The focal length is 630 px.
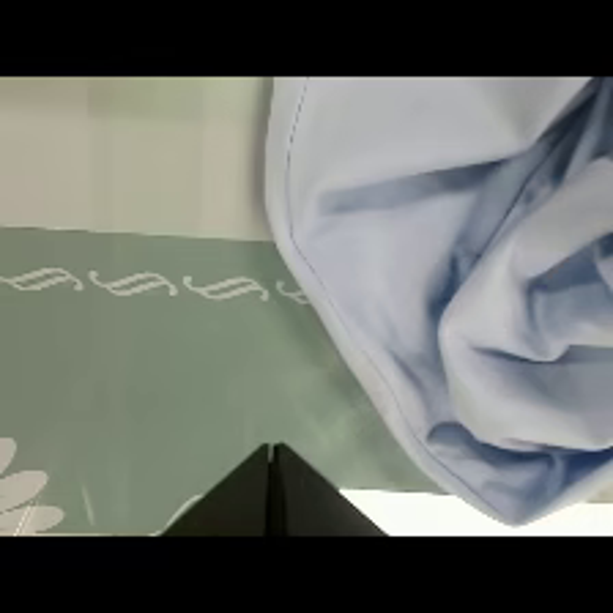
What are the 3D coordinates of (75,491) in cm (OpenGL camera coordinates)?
(-8.6, -6.8, -28.3)

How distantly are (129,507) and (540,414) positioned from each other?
18.6 centimetres

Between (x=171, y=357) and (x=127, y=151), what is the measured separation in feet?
0.274

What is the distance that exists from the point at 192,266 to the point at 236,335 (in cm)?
3.4

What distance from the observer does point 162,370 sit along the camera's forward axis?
0.870ft

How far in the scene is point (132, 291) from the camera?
0.826 feet

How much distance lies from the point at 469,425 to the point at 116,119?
191mm

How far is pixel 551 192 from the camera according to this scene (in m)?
0.249

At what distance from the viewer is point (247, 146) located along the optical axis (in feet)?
0.775

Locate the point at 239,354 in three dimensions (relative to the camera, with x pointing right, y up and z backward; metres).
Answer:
(-0.011, -0.006, -0.265)

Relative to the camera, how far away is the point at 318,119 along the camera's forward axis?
0.762 feet

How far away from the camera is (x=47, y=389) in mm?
264

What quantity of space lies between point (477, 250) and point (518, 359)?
53mm

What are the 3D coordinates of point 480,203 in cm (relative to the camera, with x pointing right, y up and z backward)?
(8.5, 5.4, -24.9)

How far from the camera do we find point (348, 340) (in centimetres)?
26.3

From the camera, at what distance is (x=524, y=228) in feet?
0.814

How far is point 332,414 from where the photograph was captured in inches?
11.01

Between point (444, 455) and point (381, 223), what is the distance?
0.366 ft
